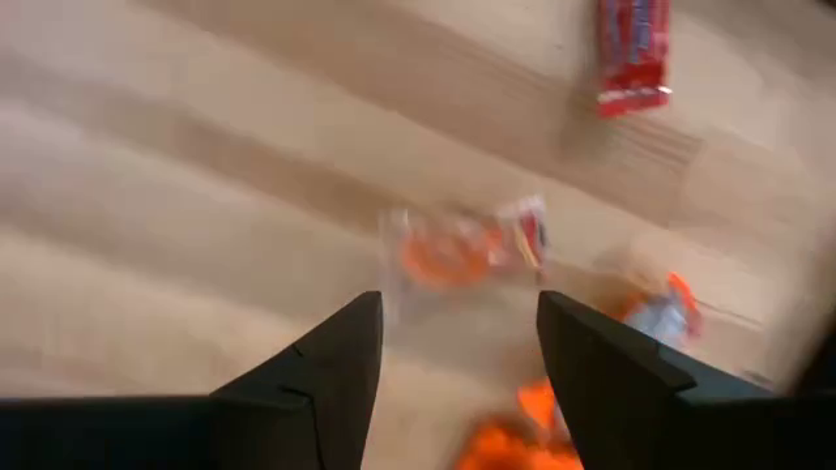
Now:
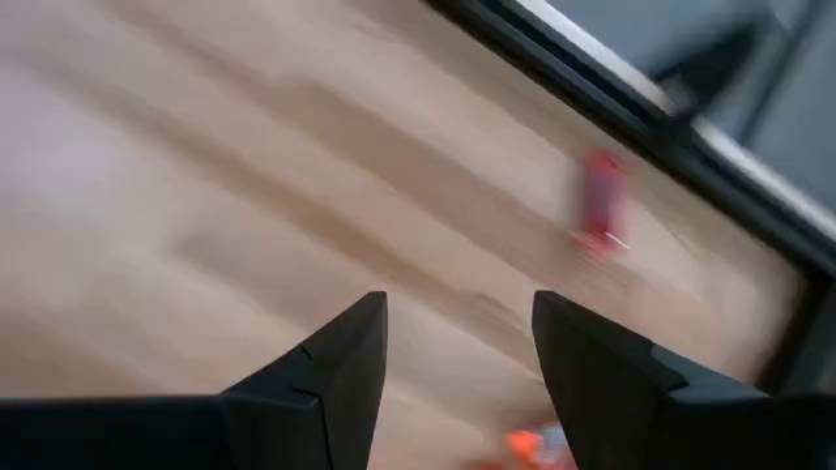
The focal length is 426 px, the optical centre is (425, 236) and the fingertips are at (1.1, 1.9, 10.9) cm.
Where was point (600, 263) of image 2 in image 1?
[641, 132]
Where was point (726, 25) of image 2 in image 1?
out of view
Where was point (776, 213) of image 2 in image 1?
out of view
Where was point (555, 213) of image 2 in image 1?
[570, 64]
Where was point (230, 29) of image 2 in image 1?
out of view
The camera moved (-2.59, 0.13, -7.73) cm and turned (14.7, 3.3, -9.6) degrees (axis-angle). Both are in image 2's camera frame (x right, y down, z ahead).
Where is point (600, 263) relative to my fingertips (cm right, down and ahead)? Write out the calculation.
Same point in image 1: (641, 132)
Lens distortion: small
With the camera's turn undone = (641, 132) rotated by (-14.7, -3.3, 9.6) degrees = (612, 278)
Disparity in y = 278 - 263 = 15 px
Pixels from centre = 278 - 236 = 42 px
Depth = (focal length · move down - pixels from centre · move ahead) / disparity = (426 · 0.13 - 42 · (-7.73)) / 15 = (55.38 - (-324.66)) / 15 = 380.04 / 15 = 25.3 cm
Right of the camera = (x - centre x) · depth / focal length = (600 - 425) · 25.3 / 426 = 10.4 cm
Down from the camera = (y - centre y) · depth / focal length = (263 - 236) · 25.3 / 426 = 1.6 cm
From the fingertips = (right, down, depth) - fingertips = (10.4, 1.6, 25.3) - (1.1, 1.9, 10.9) = (9.3, -0.3, 14.4) cm
Is that point where the fingertips would close? no
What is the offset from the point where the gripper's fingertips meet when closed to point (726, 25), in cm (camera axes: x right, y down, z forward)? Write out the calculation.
Same point in image 1: out of view, so can't triangulate
Depth ≈ 24.1 cm
Right of the camera ≈ 17.3 cm
Down from the camera ≈ -12.1 cm
From the fingertips = (right, down, depth) - fingertips = (17.3, -12.1, 24.1) - (1.1, 1.9, 10.9) = (16.2, -14.0, 13.2) cm
Is that point where the fingertips would close? no
